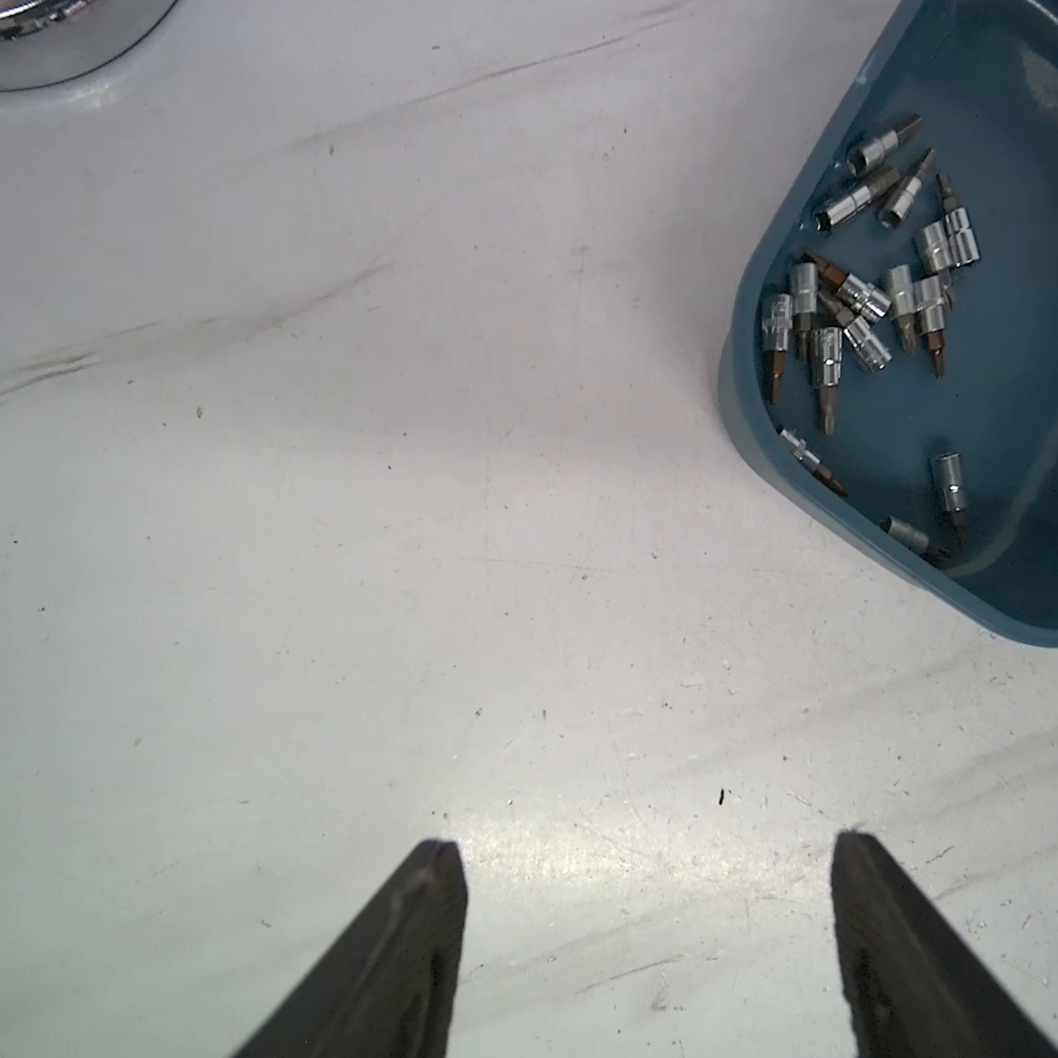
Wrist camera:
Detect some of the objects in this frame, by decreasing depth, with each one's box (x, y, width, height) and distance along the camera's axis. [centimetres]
1. silver screwdriver bit socket: [936, 172, 44, 95], 24.8 cm
2. silver screwdriver bit socket: [883, 265, 35, 89], 24.5 cm
3. silver screwdriver bit socket: [821, 294, 71, 78], 24.3 cm
4. silver screwdriver bit socket: [815, 167, 85, 66], 24.1 cm
5. silver screwdriver bit socket: [847, 114, 74, 64], 24.1 cm

